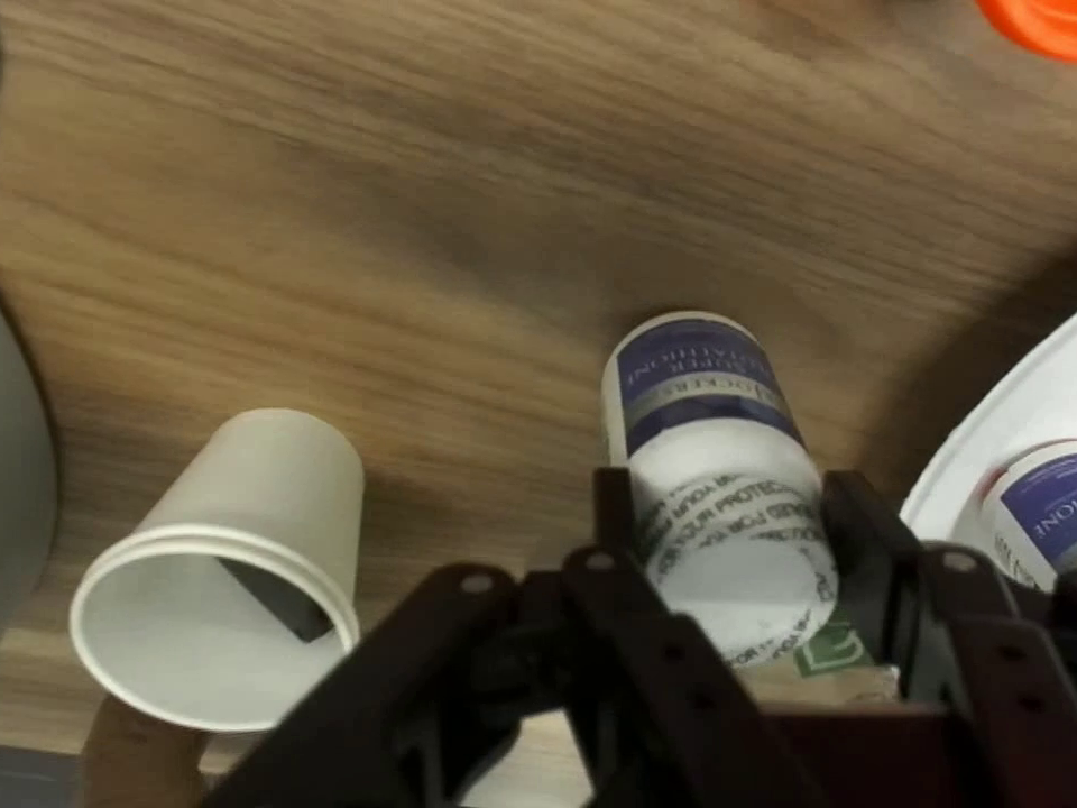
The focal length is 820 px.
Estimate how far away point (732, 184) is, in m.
0.201
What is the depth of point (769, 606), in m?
0.159
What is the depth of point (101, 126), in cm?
18.7
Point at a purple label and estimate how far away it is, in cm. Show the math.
Position in the image: (708, 380)
Opposite edges: (620, 391), (774, 377)
Size in the image = sqrt((774 - 620)^2 + (391 - 377)^2) = 155 px
Actual size: about 3.7 cm
Depth = focal length * actual size / size in the image = 820 * 3.7 / 155 = 19.6 cm
